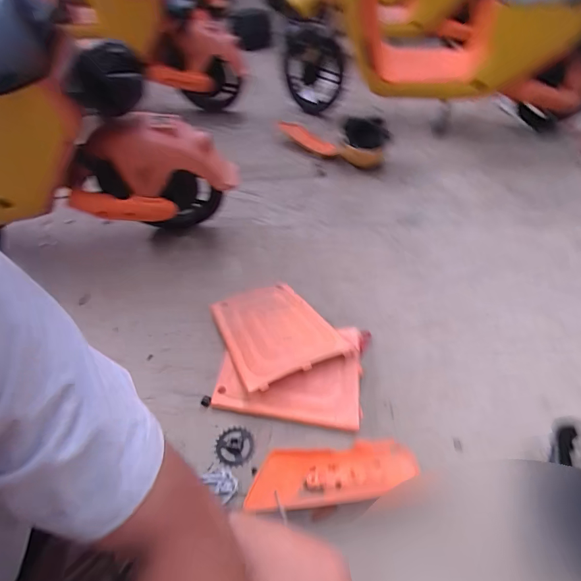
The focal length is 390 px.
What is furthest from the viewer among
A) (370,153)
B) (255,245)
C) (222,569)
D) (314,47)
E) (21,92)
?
(314,47)

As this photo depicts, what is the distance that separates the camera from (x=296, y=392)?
0.900 metres

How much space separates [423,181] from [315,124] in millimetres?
679

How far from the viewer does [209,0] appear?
7.594 feet

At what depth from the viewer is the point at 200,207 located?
1.254m

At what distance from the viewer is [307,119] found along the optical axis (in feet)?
6.318

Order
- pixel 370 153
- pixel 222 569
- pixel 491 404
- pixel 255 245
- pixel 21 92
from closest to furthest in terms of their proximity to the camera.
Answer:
pixel 222 569, pixel 21 92, pixel 491 404, pixel 255 245, pixel 370 153

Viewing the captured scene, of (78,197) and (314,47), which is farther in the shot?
(314,47)

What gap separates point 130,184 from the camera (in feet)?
3.456

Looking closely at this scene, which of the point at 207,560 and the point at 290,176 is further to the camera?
the point at 290,176

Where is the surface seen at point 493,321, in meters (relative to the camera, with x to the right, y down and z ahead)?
(0.608, 0.094, 1.152)

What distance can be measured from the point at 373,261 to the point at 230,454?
0.784 metres

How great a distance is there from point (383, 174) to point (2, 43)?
1282mm

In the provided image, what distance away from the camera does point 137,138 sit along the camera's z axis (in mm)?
959

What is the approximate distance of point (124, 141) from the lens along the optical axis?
3.163ft

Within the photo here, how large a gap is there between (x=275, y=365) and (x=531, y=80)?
6.331 ft

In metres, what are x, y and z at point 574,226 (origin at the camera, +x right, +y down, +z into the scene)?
(1.059, -0.237, 1.434)

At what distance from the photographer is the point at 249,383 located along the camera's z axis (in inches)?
34.43

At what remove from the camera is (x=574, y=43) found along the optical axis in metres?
1.789

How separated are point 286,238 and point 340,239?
0.191m

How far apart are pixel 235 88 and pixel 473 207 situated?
1172 millimetres

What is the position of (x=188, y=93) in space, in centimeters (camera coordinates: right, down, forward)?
(-46.5, -89.5, 174.8)
